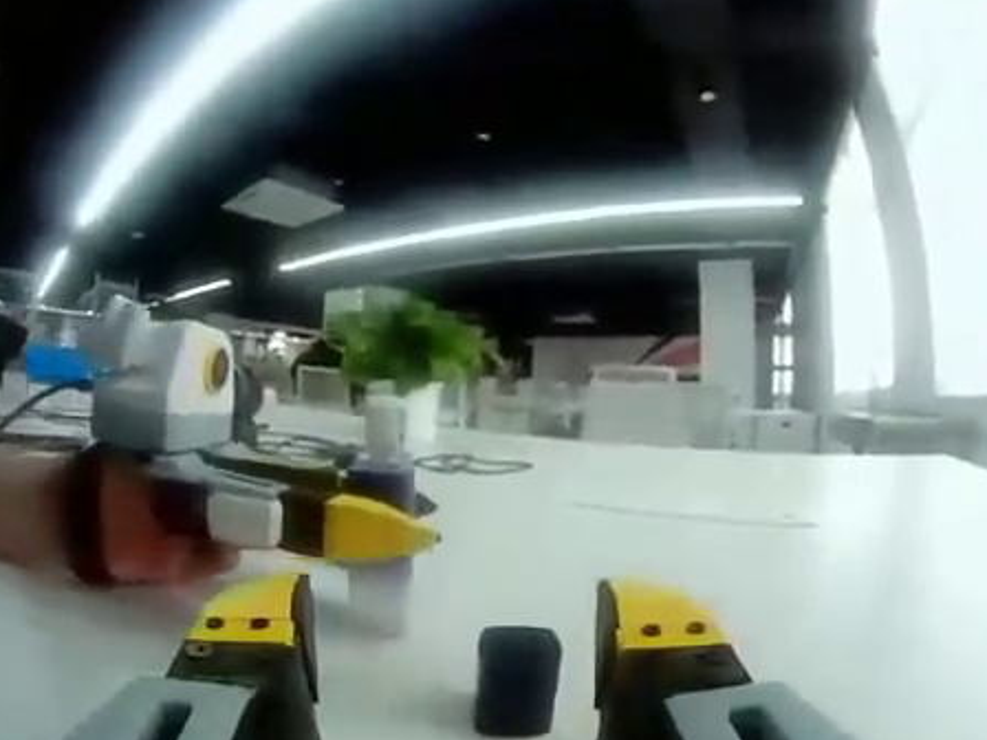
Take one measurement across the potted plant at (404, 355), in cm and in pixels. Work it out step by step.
Actual size ~ 23.4 cm
Edge pixels: (370, 390), (448, 312)
Size in the image = sqrt((448 - 370)**2 + (390 - 312)**2) = 110 px
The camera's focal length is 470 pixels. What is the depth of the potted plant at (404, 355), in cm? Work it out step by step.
Distance = focal length * actual size / size in the image = 470 * 23.4 / 110 = 100.0 cm
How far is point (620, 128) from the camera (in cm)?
298.0
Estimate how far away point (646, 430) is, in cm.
138.1
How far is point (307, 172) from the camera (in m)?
3.768
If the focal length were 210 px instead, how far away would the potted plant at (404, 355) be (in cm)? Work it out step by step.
Distance = focal length * actual size / size in the image = 210 * 23.4 / 110 = 44.7 cm
